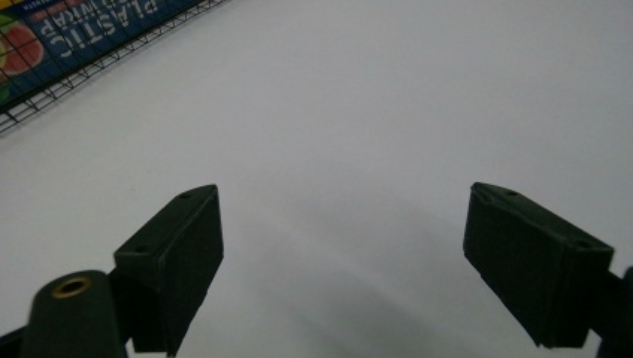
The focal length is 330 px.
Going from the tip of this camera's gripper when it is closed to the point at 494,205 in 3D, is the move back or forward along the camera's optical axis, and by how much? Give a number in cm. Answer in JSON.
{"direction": "back", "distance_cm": 3.2}

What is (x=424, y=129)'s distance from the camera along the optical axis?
7.54 inches

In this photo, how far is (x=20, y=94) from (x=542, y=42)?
37.5cm

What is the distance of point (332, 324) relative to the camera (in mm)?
130

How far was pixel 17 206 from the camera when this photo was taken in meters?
0.171

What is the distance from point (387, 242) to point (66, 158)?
189 mm

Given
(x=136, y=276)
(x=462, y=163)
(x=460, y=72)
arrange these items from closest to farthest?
1. (x=136, y=276)
2. (x=462, y=163)
3. (x=460, y=72)

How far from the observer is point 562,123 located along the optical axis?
0.189m

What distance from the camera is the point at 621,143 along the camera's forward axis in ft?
0.582

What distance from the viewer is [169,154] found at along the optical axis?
188 mm

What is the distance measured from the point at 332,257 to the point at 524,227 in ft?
0.290

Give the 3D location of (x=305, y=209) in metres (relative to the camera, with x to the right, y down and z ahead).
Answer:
(-0.005, 0.015, 0.162)

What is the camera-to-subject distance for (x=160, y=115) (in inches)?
8.20

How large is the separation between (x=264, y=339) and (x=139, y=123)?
0.156m

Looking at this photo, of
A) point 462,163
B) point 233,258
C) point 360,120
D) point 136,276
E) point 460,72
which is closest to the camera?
point 136,276

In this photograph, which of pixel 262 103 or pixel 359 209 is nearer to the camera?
pixel 359 209

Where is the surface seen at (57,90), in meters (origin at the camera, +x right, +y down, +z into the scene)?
(-0.184, -0.063, 0.230)

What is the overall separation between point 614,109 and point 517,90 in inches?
2.10

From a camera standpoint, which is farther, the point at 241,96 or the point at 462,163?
the point at 241,96

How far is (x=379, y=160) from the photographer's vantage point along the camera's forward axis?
0.587 ft

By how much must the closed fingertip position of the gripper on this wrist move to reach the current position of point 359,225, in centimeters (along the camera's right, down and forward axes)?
(1.2, 1.6, 4.3)

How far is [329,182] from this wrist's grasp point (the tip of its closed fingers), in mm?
59

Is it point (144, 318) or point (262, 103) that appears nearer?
point (144, 318)

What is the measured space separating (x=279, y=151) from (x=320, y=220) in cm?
5.0

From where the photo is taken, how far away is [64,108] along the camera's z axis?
0.716ft

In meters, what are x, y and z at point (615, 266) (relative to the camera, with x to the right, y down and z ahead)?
(0.130, 0.038, 0.139)

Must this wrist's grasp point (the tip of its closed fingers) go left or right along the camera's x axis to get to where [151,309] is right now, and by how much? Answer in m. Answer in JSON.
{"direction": "left", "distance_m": 0.041}
